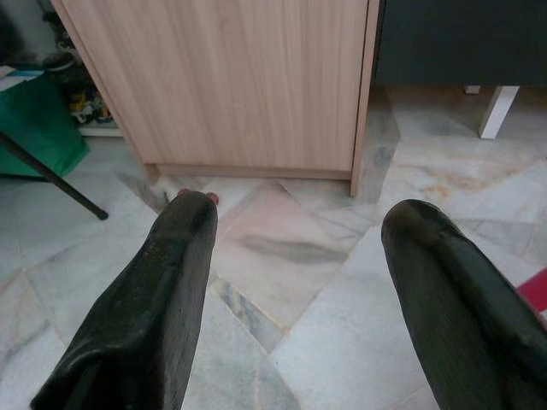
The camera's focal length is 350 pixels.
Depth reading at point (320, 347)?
About 64.9 cm
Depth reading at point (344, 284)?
About 73.2 cm
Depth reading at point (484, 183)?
About 88.8 cm
